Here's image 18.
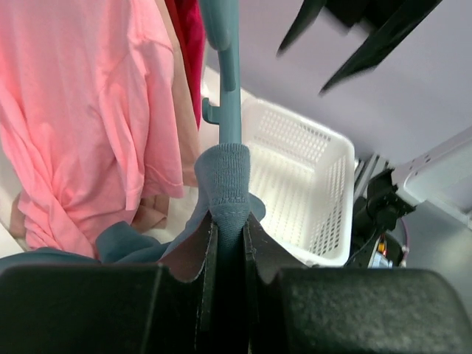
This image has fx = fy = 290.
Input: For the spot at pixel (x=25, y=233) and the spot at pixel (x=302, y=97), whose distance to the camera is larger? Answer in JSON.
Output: {"value": "spot at pixel (x=302, y=97)"}
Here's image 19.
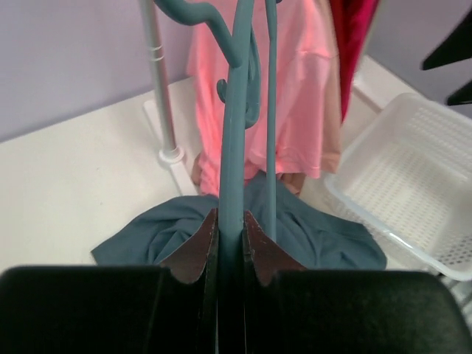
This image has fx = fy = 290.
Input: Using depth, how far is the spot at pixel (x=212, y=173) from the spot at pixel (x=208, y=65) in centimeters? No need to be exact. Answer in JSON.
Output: {"value_cm": 21}
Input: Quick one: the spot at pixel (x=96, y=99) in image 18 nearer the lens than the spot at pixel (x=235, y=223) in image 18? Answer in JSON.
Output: {"value": false}
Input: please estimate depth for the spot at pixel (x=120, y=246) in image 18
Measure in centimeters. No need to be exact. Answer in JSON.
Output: {"value_cm": 38}
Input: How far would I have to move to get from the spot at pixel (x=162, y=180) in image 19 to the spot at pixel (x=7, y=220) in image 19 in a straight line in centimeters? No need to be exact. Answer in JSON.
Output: {"value_cm": 31}
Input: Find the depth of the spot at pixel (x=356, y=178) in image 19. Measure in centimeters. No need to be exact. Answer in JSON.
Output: {"value_cm": 62}
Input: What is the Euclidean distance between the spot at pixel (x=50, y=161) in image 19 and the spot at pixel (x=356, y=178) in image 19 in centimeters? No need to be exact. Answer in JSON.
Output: {"value_cm": 68}
